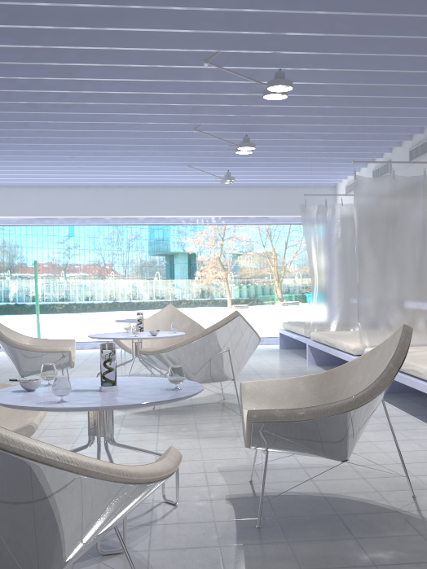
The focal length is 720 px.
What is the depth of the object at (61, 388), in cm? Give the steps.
Edges: (61, 375), (61, 402)
Physical span ≈ 9.6 cm
Span in the image = 402 − 375 = 27 px
Distance = focal length × physical span ÷ span in the image = 720 × 9.6 ÷ 27 = 256.0 cm
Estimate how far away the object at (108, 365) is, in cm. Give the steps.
Edges: (107, 341), (107, 389)
Physical span ≈ 18.8 cm
Span in the image = 389 − 341 = 48 px
Distance = focal length × physical span ÷ span in the image = 720 × 18.8 ÷ 48 = 282.0 cm
